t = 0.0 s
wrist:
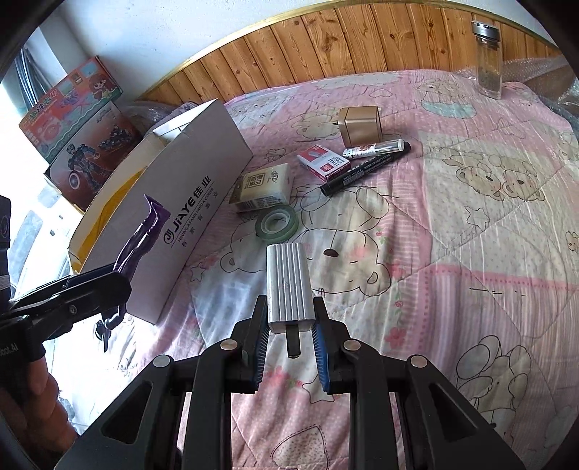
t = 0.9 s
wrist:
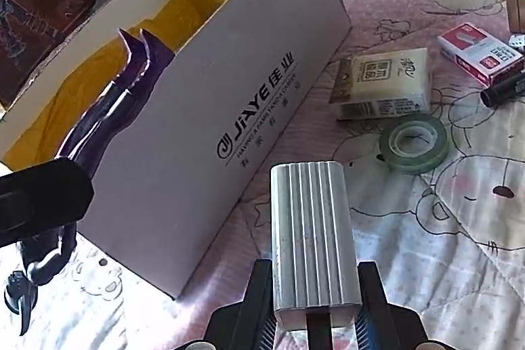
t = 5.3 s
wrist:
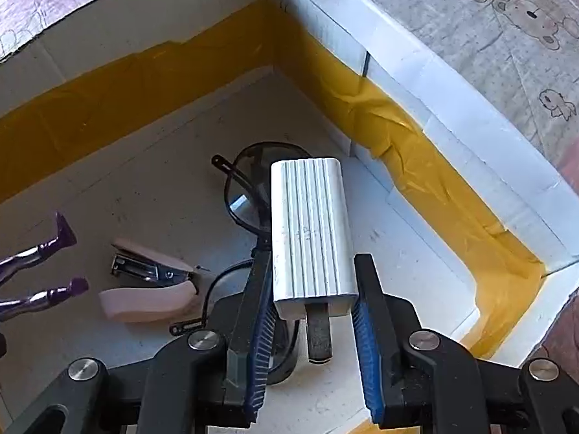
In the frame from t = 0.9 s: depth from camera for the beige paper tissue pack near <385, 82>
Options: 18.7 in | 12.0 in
12.0 in
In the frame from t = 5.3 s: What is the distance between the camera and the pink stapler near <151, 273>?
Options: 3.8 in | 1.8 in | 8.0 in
8.0 in
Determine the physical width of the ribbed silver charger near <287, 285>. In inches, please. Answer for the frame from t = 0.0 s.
0.8 in
